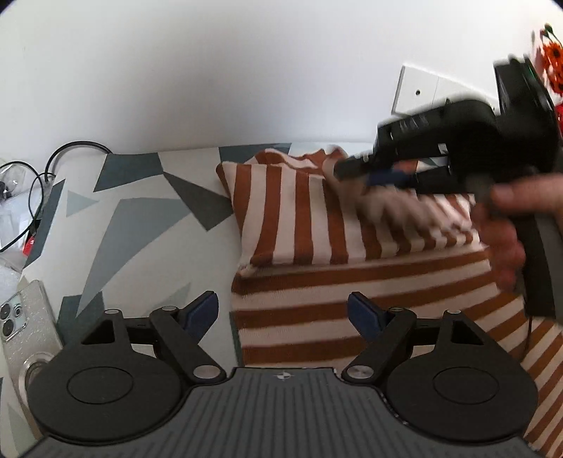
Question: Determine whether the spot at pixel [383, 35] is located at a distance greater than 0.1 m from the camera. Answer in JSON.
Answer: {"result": true}

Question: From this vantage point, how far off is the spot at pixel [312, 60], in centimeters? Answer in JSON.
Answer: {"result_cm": 30.8}

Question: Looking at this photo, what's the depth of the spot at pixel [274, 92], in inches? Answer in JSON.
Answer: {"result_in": 13.2}

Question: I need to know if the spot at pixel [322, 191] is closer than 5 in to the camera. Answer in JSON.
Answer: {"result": false}

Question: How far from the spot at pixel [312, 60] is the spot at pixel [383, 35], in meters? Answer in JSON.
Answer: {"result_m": 0.123}

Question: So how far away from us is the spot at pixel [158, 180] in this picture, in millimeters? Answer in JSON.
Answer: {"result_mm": 302}

